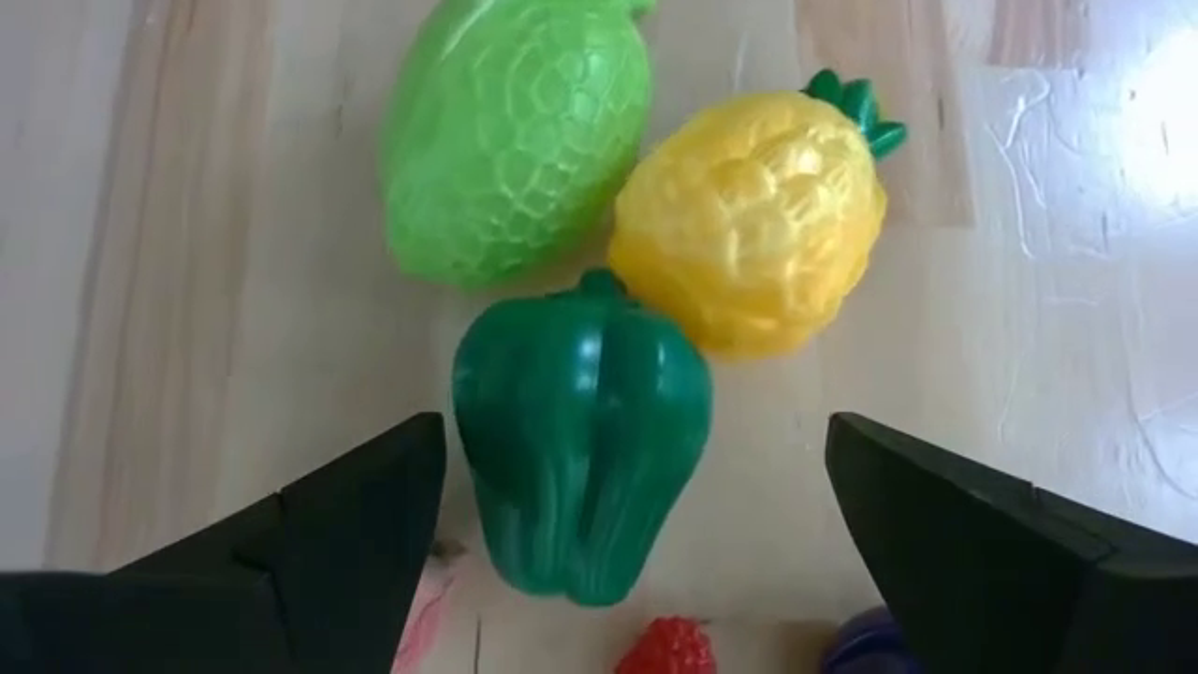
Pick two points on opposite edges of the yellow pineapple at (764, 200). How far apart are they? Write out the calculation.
True span ≈ 4.2 cm
Endpoints: (676, 131), (860, 276)
Span in the image = √((860 - 676)² + (276 - 131)²) = 234 px
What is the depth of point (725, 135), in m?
0.106
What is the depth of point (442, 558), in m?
0.127
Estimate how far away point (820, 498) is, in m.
0.137
